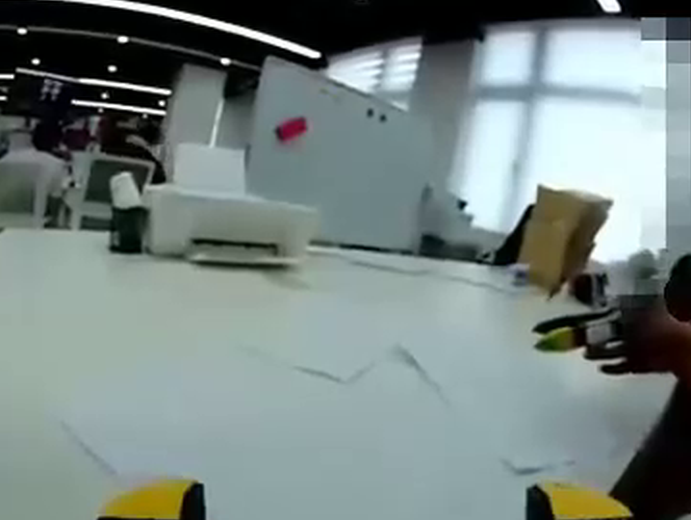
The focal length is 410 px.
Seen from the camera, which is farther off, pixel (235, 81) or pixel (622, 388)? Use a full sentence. For pixel (235, 81) versus pixel (622, 388), the deeper object is pixel (235, 81).
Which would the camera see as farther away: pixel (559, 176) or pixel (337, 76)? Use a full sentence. Comparing how far pixel (559, 176) and pixel (337, 76) are from the camera, the farther is pixel (337, 76).
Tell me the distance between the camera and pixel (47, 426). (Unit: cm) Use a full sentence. In this image, the depth of pixel (47, 426) is roughly 22 centimetres.
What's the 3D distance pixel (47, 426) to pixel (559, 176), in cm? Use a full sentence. A straight line from pixel (47, 426) to pixel (559, 176) would be 288 centimetres long.
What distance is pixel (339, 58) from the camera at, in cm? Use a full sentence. The picture puts pixel (339, 58) at a depth of 454 centimetres.
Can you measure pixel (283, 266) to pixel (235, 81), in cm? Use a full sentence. The Euclidean distance from pixel (283, 266) to pixel (235, 81) measures 550 centimetres.
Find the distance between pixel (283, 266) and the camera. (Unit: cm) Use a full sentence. The camera's distance to pixel (283, 266) comes out to 98 centimetres.
